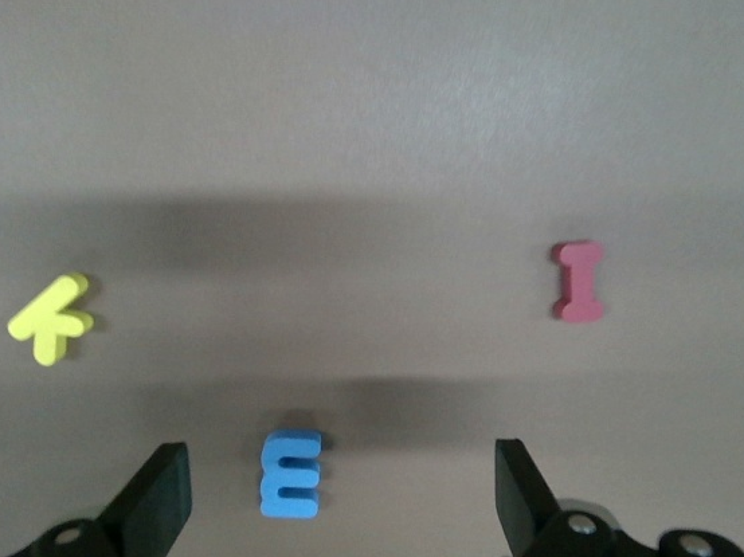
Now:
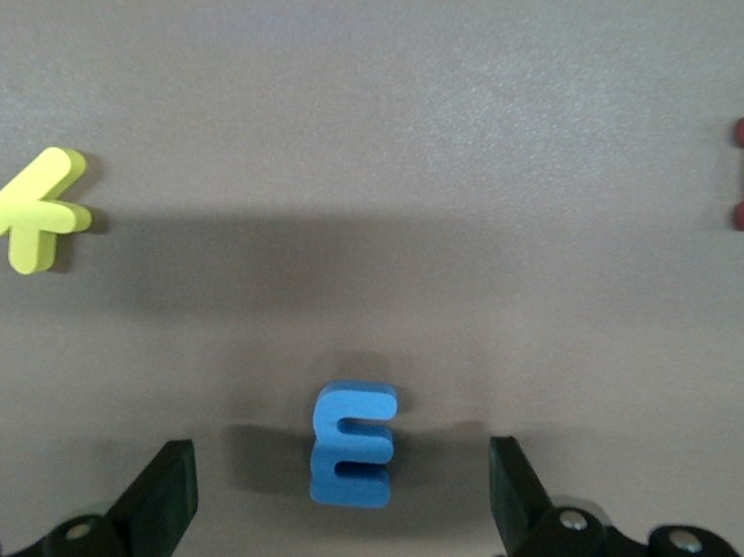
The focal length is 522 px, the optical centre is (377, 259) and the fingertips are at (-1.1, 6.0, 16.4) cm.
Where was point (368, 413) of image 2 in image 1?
[300, 453]
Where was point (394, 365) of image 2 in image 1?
[319, 417]
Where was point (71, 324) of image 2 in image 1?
[80, 396]
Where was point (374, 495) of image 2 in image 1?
[306, 510]
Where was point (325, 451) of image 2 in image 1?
[271, 480]
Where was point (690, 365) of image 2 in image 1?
[529, 412]
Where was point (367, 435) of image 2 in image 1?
[300, 468]
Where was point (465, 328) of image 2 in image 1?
[370, 390]
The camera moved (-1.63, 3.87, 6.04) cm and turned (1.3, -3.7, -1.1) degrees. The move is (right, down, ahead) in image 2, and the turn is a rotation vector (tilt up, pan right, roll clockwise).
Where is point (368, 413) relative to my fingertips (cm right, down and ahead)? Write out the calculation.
Same point in image 1: (300, 453)
Lens distortion: small
Corrected for the turn = (300, 453) rotated by (-1.3, 3.7, 1.1) degrees = (330, 464)
Parallax in y = 464 − 413 = 51 px
Pixels from centre = 464 − 259 = 205 px
Depth = (focal length × move down − pixels from centre × move ahead) / parallax = (522 × 3.87 − 205 × 6.04) / 51 = (2020.14 − 1238.2) / 51 = 781.94 / 51 = 15.3 cm
Right of the camera = (x − centre x) × depth / focal length = (368 − 377) × 15.3 / 522 = -0.3 cm
Down from the camera = (y − centre y) × depth / focal length = (413 − 259) × 15.3 / 522 = 4.5 cm
From the fingertips = (right, down, depth) − fingertips = (-0.3, 4.5, 15.3) − (-1.1, 6.0, 16.4) = (0.8, -1.5, -1.1) cm
Would closing now pinch that exact spot? maybe
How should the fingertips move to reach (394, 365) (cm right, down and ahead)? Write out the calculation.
Same point in image 1: (319, 417)
Lens distortion: small
Corrected for the turn = (319, 417) rotated by (-1.3, 3.7, 1.1) degrees = (350, 428)
Parallax in y = 428 − 365 = 63 px
Pixels from centre = 428 − 259 = 169 px
Depth = (focal length × move down − pixels from centre × move ahead) / parallax = (522 × 3.87 − 169 × 6.04) / 63 = (2020.14 − 1020.76) / 63 = 999.38 / 63 = 15.9 cm
Right of the camera = (x − centre x) × depth / focal length = (394 − 377) × 15.9 / 522 = 0.5 cm
Down from the camera = (y − centre y) × depth / focal length = (365 − 259) × 15.9 / 522 = 3.2 cm
From the fingertips = (right, down, depth) − fingertips = (0.5, 3.2, 15.9) − (-1.1, 6.0, 16.4) = (1.6, -2.8, -0.5) cm
Would closing now pinch that exact spot? no
